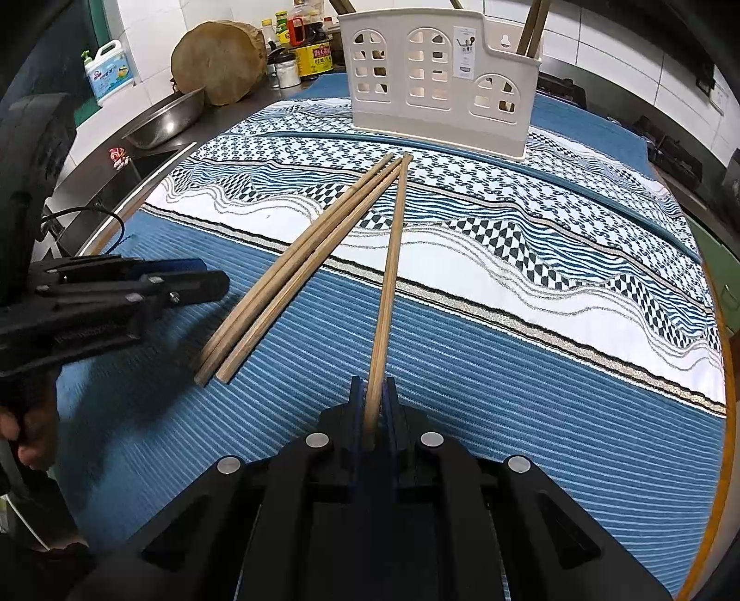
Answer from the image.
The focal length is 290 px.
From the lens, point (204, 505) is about forty-nine millimetres away.
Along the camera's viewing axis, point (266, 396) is one hundred thirty-three millimetres out.
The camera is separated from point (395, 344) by one hundred forty-two millimetres.
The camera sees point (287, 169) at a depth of two hundred forty-eight millimetres.
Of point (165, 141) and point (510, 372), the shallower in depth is point (510, 372).
